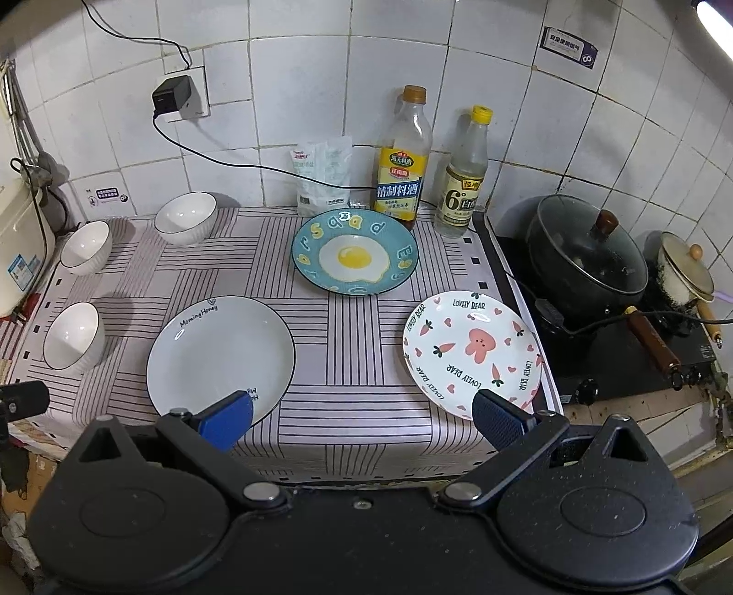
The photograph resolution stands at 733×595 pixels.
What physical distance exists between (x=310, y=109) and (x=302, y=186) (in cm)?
13.6

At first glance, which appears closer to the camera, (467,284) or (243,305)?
(243,305)

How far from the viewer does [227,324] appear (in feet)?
1.439

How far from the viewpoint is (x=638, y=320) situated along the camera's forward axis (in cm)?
37.1

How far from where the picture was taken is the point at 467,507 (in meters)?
0.052

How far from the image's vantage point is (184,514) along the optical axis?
0.148 feet

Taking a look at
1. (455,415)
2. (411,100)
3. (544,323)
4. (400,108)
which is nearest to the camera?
(455,415)

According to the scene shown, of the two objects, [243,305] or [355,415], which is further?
[243,305]

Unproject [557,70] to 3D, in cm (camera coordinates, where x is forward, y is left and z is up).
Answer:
(39.0, -33.4, 41.7)

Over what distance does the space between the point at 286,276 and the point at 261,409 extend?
0.219m

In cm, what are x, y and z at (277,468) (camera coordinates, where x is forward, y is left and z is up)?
(42.9, 11.6, -21.2)

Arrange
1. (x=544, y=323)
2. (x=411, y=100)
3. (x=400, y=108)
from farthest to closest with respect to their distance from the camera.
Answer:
(x=544, y=323) → (x=400, y=108) → (x=411, y=100)

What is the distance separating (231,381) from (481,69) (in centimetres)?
59.3

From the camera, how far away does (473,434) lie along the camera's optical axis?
15.42 inches

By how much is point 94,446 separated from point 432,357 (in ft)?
1.355

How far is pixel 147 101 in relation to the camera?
0.404 m

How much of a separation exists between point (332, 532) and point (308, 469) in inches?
16.91

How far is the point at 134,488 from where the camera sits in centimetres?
4.9

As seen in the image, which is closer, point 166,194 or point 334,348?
point 334,348

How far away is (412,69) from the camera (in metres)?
0.418

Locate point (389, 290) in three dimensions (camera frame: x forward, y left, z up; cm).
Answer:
(51.1, -4.3, 3.9)

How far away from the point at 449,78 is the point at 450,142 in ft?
0.401

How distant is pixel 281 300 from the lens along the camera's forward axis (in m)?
0.486
